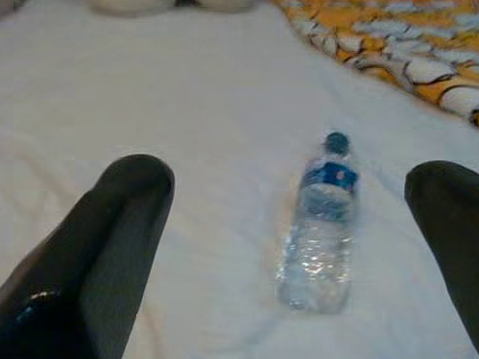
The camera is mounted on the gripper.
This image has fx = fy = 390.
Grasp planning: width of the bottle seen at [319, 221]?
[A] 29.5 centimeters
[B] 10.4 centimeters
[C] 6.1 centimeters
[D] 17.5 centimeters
C
